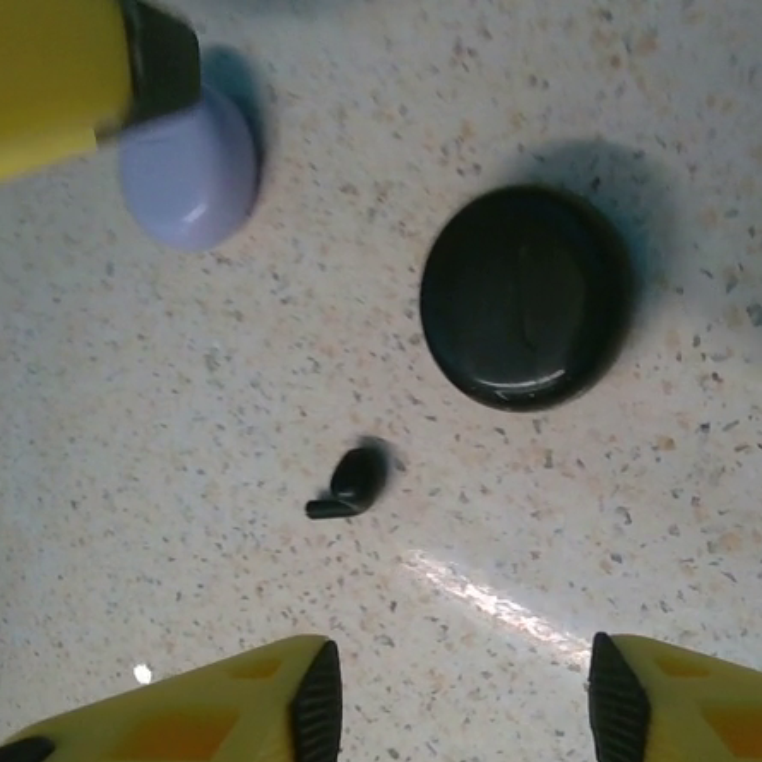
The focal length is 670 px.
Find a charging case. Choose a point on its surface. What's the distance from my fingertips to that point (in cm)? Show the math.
Where the fingertips would meet: pixel (464, 666), depth ≈ 9.3 cm
Charging case: pixel (524, 295), depth ≈ 13.8 cm
Forward = object depth - fingertip depth = 13.8 - 9.3 = 4.5 cm
Right of the fingertips ≈ 1.3 cm
Down from the fingertips ≈ -6.0 cm
Straight-line distance = sqrt(forward^2 + right^2 + down^2) = sqrt(4.5^2 + 1.3^2 + (-6.0)^2) = 7.6 cm
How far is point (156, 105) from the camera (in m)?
0.117
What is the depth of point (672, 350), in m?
0.143
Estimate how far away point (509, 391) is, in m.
0.145
